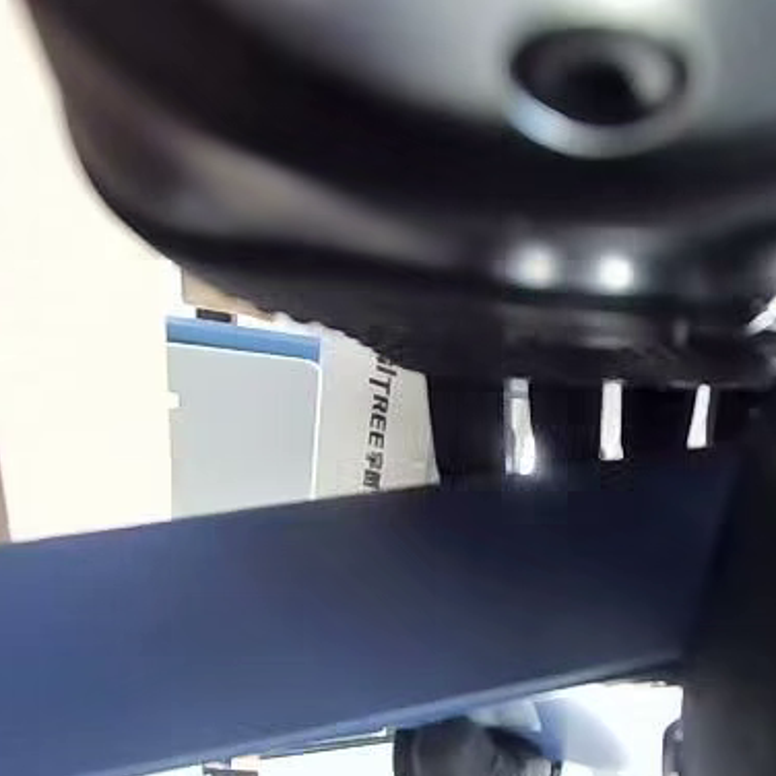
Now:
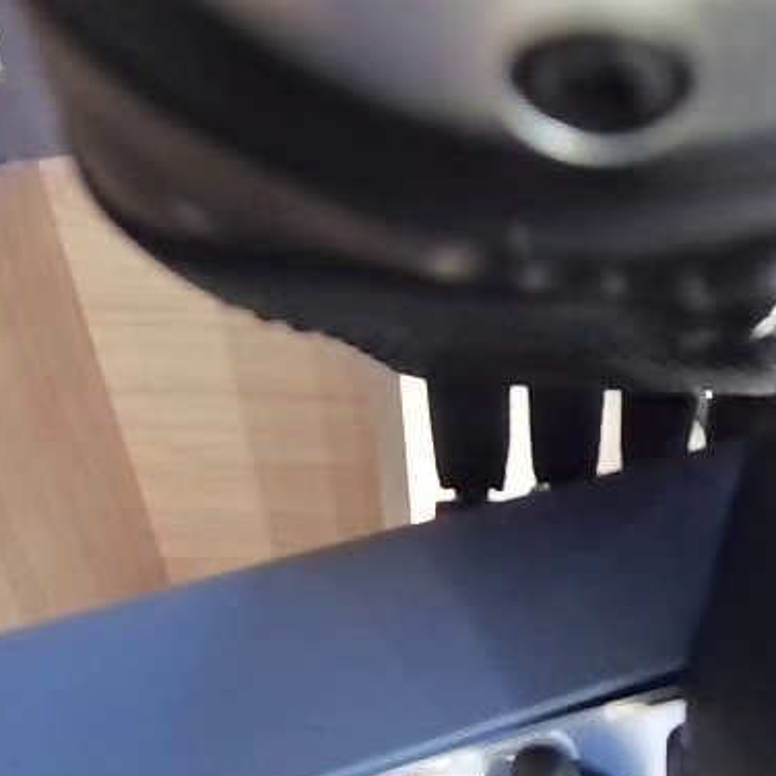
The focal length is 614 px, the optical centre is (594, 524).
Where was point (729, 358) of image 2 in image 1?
on the gripper
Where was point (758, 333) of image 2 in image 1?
on the gripper
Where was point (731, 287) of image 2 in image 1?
on the gripper
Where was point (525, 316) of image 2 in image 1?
on the gripper
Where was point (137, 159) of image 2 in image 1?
on the gripper
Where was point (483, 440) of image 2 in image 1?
on the gripper
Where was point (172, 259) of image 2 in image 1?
on the gripper
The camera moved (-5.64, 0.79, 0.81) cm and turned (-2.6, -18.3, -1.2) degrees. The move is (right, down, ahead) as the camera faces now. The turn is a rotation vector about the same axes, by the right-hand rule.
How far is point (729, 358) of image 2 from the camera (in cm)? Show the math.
In image 1: it moves with the camera, so can't triangulate
Depth ≈ 6.0 cm
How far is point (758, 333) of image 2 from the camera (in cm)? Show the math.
In image 1: it moves with the camera, so can't triangulate
Depth ≈ 5.6 cm
